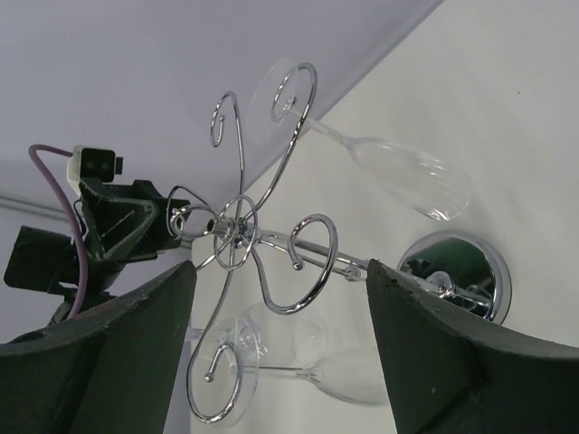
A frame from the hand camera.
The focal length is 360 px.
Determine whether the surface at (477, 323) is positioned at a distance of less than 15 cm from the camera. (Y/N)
Y.
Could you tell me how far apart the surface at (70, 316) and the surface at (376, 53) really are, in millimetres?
It comes to 670 mm.
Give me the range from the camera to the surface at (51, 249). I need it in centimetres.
Maybe 39.5 cm.
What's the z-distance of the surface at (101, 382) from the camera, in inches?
Around 2.9 in.
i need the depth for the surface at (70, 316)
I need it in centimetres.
That's 39.5 cm.
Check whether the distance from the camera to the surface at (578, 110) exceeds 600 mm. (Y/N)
N.
